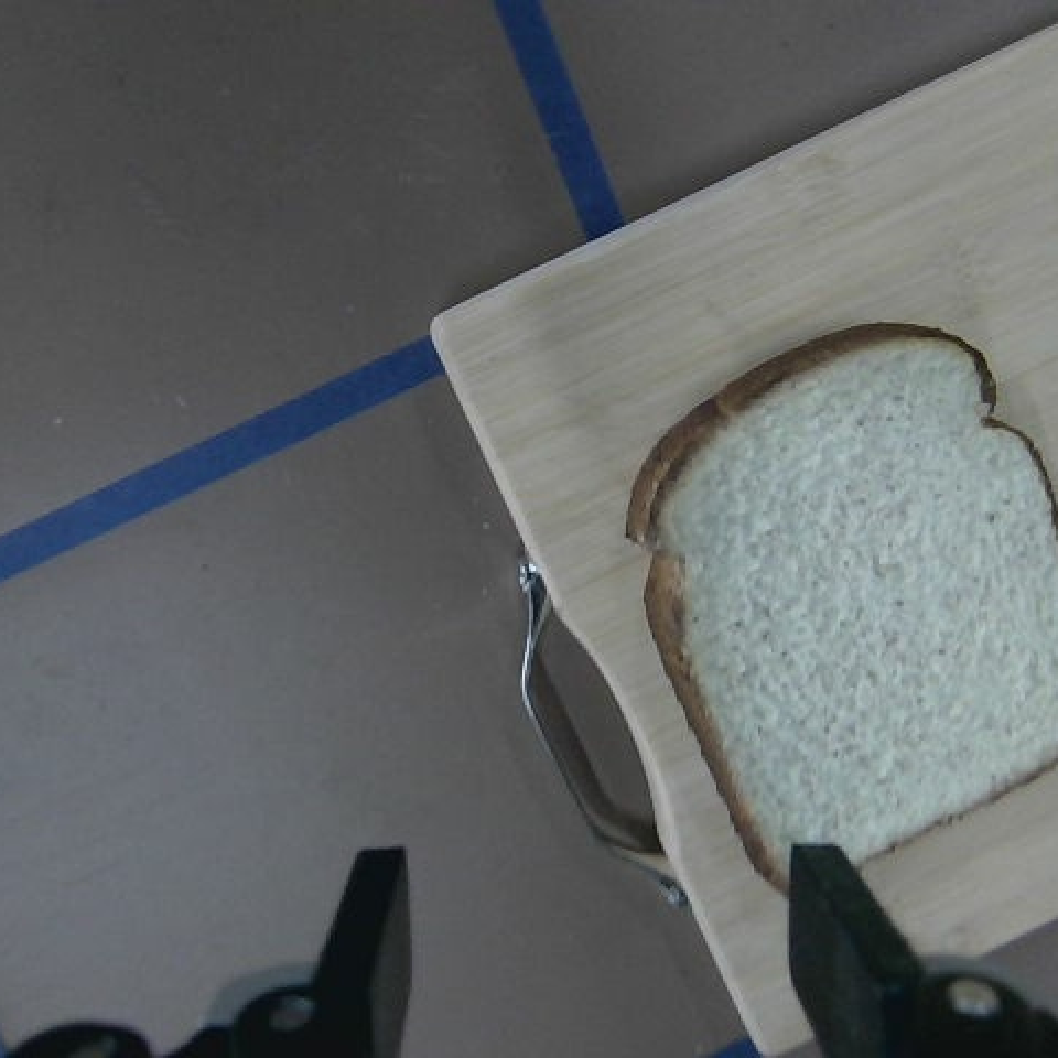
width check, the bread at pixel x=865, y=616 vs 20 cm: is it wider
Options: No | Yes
No
